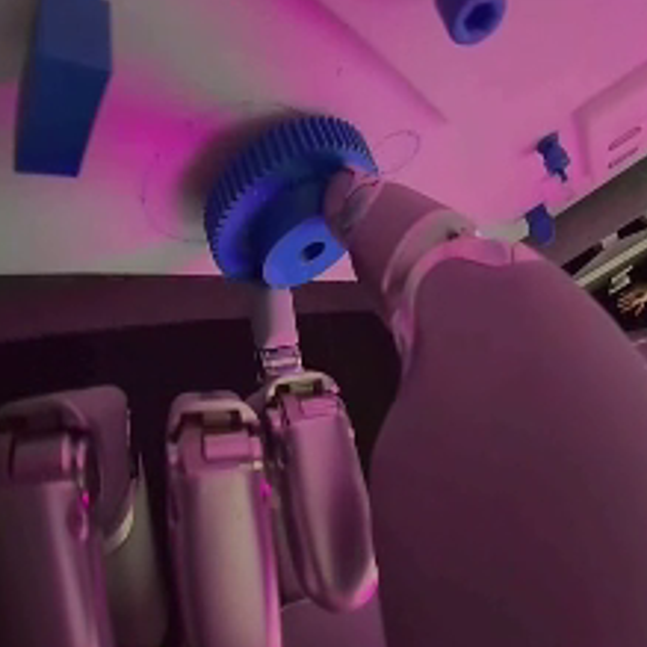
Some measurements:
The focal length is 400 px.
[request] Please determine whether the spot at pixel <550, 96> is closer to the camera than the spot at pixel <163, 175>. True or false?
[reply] False
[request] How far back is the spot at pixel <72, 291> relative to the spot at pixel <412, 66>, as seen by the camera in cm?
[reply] 4.8
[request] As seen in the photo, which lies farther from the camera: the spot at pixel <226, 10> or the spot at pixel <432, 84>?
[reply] spot at pixel <432, 84>
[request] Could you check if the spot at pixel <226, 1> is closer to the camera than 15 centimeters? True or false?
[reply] True
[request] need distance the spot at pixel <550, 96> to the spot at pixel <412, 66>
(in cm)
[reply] 9.4
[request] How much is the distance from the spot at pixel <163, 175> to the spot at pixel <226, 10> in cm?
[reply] 5.0
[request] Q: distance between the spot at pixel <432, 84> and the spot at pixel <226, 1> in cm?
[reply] 6.0
